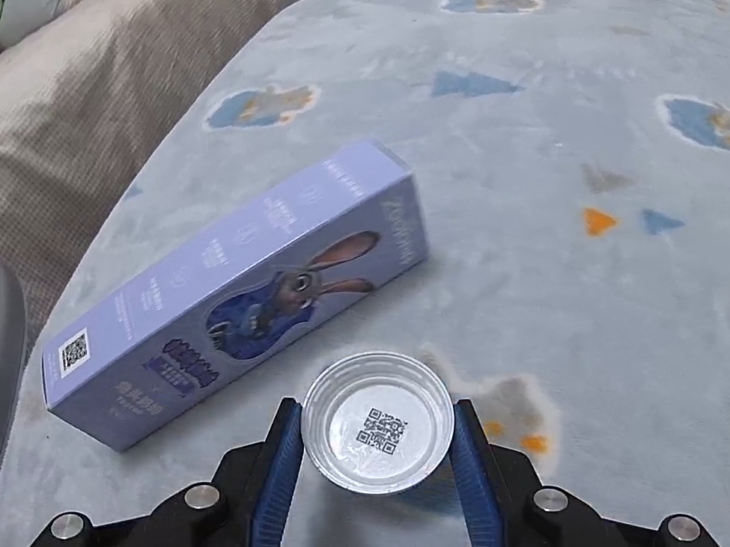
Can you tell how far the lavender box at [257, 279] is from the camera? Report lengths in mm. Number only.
142
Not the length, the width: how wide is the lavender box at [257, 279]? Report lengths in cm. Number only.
5.1
